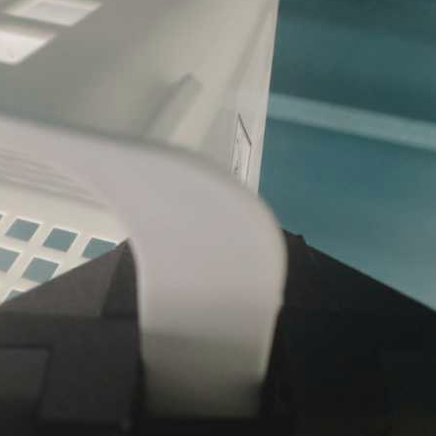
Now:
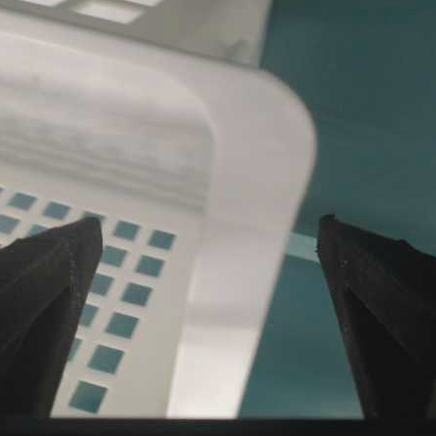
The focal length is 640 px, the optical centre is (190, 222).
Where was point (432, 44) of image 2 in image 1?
out of view
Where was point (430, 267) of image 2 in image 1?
on the gripper
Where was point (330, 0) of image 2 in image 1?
out of view
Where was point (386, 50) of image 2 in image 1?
out of view
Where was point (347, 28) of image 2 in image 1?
out of view
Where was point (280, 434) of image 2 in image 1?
on the gripper
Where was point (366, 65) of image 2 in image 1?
out of view
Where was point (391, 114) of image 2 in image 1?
out of view
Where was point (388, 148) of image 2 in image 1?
out of view
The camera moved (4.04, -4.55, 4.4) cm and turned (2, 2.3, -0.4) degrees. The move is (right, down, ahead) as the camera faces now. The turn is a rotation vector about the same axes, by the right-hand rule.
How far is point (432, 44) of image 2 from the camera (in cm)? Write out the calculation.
Match in image 1: out of view, so can't triangulate
Depth by eye ≈ 20.6 cm
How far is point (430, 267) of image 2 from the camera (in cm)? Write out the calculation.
Match in image 1: it moves with the camera, so can't triangulate
Depth by eye ≈ 11.0 cm
